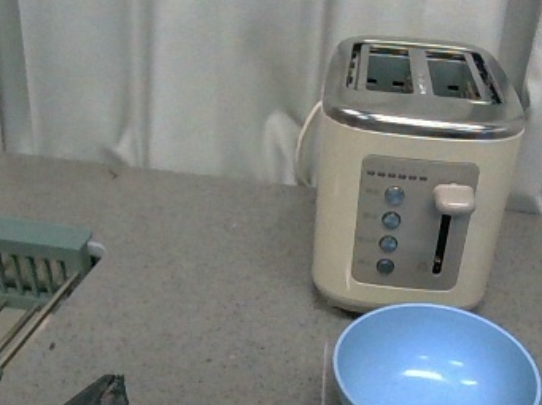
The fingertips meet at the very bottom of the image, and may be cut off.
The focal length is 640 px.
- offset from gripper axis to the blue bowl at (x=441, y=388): 0.075 meters right and 0.233 meters down.
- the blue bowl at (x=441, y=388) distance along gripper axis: 0.286 meters.
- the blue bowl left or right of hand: Right.
